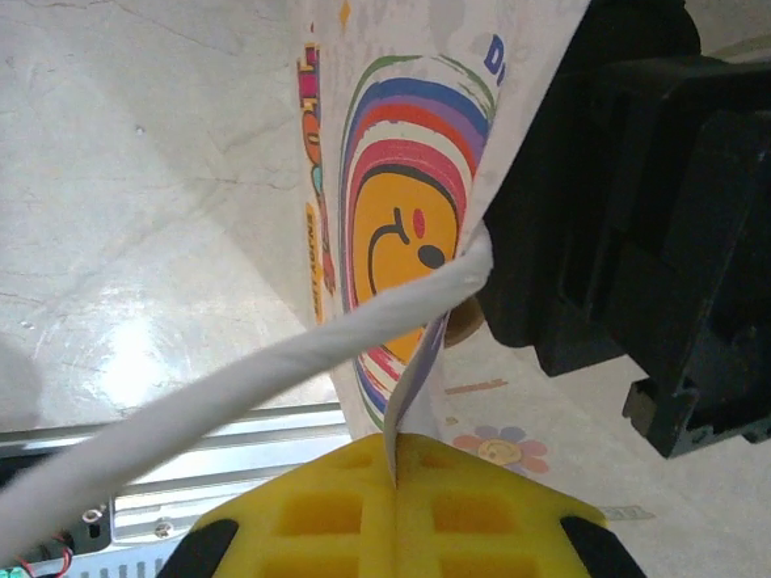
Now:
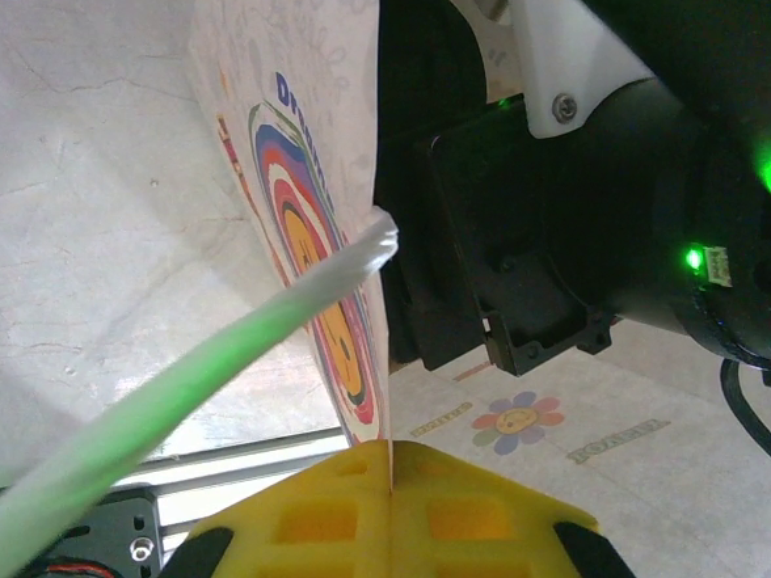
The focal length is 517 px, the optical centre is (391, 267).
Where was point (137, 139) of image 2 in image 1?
[124, 76]
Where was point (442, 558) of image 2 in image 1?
on the gripper
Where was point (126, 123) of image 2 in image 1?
[114, 56]
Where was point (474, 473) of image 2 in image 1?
on the gripper
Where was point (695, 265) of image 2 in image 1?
moved
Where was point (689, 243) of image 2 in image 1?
moved
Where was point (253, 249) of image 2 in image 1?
[244, 215]
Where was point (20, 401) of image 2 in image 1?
out of view
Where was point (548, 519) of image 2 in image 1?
on the gripper
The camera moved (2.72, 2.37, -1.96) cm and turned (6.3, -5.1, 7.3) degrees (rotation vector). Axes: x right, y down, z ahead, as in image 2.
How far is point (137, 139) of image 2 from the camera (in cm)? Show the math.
Match in image 1: (124, 76)
Lens distortion: small
With the camera's turn undone = (124, 76) rotated by (-6.3, 5.1, -7.3) degrees = (170, 174)
Shift in y = 174 - 139 = 35 px
Pixels from centre = 174 - 267 = -93 px
Depth = (focal length * move down - pixels from centre * move ahead) / shift = (517 * 2.37 - (-93) * (-1.96)) / 35 = (1225.29 - 182.28) / 35 = 1043.01 / 35 = 29.8 cm
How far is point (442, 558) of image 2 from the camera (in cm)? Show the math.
Match in image 1: it moves with the camera, so can't triangulate
Estimated depth: about 5.6 cm
